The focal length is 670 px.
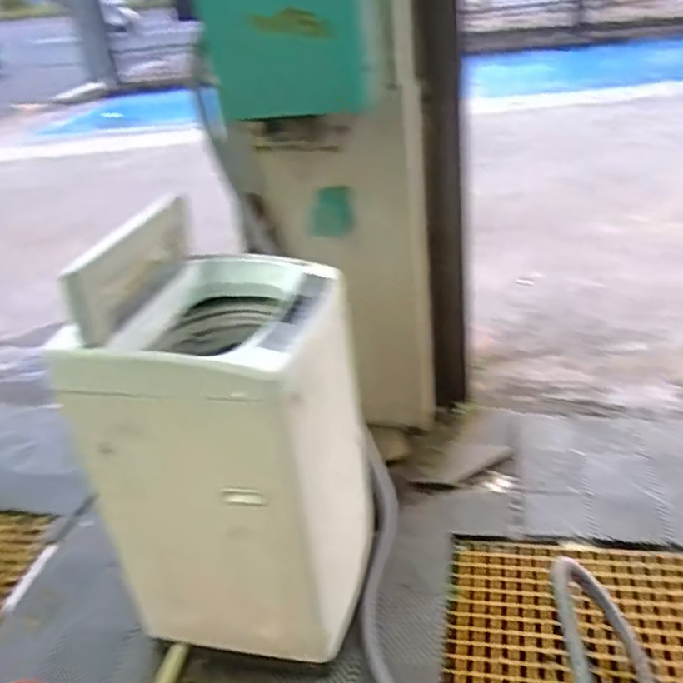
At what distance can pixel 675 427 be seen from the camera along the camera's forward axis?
229.5cm

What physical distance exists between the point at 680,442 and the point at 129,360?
1.80 meters

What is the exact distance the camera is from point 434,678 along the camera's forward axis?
159.7cm

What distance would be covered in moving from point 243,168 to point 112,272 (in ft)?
2.16

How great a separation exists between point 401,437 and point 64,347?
1.25 m

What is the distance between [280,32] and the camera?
64.00 inches

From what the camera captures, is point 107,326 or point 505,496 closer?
point 107,326

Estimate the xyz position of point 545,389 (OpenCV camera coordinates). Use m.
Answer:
(0.796, 0.187, 2.620)

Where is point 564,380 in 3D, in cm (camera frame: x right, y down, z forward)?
(90.0, 15.6, 270.8)

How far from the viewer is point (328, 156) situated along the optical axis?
1.90m

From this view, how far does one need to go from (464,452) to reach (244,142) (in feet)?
3.81

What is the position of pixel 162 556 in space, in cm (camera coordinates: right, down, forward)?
(-43.8, 52.5, 162.9)

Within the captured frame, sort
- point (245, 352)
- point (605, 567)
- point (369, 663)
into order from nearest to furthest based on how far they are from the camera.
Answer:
point (245, 352) → point (369, 663) → point (605, 567)

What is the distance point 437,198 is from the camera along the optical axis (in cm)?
206.5

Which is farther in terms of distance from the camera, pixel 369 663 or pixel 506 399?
pixel 506 399

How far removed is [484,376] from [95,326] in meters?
1.66

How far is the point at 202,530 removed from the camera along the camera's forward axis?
5.277ft

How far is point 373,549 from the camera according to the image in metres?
1.86

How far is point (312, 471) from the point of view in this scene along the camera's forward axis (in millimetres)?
1890

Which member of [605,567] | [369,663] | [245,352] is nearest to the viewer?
[245,352]

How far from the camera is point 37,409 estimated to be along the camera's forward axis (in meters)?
2.69

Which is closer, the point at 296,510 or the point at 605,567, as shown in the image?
the point at 296,510

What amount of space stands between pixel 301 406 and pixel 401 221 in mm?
645
